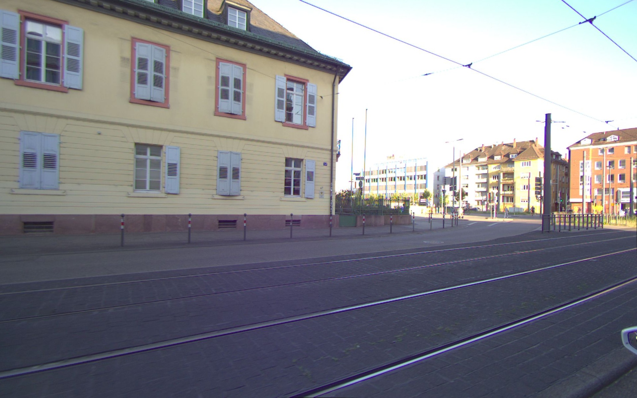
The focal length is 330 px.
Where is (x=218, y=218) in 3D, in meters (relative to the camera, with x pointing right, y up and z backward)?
(-4.94, -0.79, -15.69)

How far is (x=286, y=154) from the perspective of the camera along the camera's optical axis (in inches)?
684

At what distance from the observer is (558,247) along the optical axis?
35.0ft

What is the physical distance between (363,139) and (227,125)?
1037cm

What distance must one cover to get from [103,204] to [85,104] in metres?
3.81

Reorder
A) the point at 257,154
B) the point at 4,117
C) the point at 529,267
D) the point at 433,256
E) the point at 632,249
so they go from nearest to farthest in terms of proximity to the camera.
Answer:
the point at 529,267 → the point at 433,256 → the point at 632,249 → the point at 4,117 → the point at 257,154

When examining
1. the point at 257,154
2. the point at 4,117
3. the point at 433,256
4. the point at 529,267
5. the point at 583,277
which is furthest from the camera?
the point at 257,154

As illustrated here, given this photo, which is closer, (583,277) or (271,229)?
(583,277)

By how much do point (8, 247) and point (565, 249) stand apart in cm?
1681

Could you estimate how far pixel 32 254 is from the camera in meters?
8.55

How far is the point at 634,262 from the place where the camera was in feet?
26.9

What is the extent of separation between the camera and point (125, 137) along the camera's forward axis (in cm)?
1353

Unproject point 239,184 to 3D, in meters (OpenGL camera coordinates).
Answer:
(-4.01, 0.81, -16.02)

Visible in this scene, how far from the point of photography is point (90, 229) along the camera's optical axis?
42.5ft

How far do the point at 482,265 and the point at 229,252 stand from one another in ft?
21.6

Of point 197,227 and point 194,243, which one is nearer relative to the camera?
point 194,243

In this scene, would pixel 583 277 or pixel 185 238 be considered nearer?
pixel 583 277

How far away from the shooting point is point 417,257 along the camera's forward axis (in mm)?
8587

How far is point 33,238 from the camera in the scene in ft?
35.8

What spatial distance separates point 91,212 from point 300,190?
30.9 ft

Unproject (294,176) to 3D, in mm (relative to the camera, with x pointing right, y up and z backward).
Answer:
(-1455, 1310, -17820)

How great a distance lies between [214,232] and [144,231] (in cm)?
292

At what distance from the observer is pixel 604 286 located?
5.76 m
